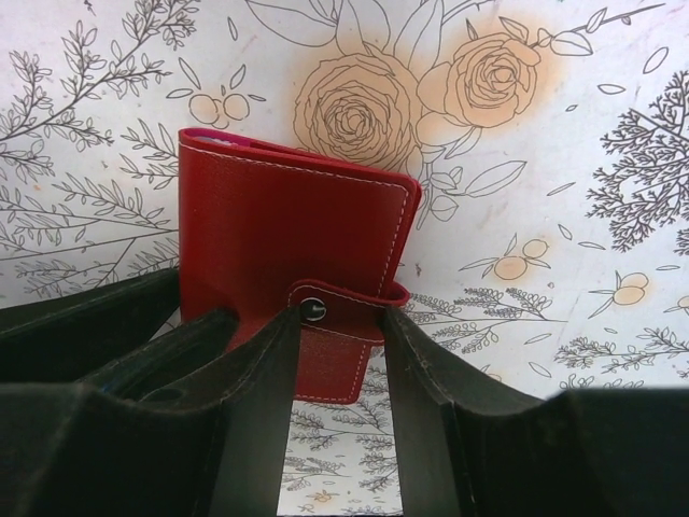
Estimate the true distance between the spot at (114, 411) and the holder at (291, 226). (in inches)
That's roughly 3.9 in.
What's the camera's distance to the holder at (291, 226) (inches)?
Around 5.2 in.
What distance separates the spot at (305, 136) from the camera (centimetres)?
Approximately 13.5 cm.
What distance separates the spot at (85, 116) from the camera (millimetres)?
Its depth is about 136 mm.
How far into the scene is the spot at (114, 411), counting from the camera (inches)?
Estimated at 1.5 in.
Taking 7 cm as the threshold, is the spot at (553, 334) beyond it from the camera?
Yes.
